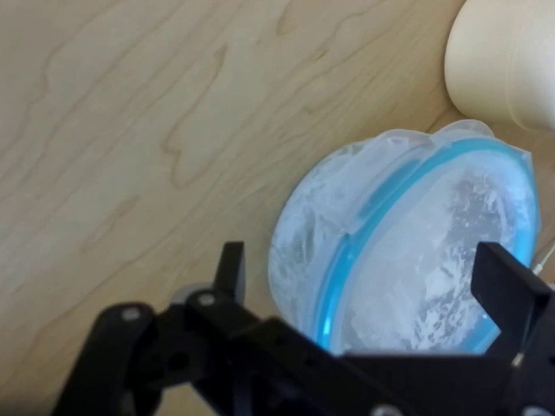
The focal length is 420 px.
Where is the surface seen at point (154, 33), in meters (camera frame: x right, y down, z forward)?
(-0.053, -0.076, 0.185)

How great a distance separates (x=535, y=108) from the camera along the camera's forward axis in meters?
0.25

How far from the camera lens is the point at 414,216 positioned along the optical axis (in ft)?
0.68

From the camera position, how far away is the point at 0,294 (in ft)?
0.61

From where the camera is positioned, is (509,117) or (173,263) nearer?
(173,263)

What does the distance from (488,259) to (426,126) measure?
0.561 feet

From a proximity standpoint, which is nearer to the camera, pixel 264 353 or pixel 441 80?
pixel 264 353

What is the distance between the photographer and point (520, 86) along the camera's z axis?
0.818 ft

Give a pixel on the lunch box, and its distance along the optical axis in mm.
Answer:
[414,230], 209 mm

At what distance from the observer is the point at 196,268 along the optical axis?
23.8cm

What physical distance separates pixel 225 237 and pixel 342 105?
0.10 metres

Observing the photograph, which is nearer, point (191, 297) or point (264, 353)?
point (264, 353)

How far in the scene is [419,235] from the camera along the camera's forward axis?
213 millimetres

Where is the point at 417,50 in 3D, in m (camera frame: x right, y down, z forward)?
(0.088, -0.099, 0.268)

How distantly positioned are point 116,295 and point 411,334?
160 millimetres

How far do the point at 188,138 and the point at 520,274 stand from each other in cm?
15.3

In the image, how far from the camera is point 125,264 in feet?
0.70

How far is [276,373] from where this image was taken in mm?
83
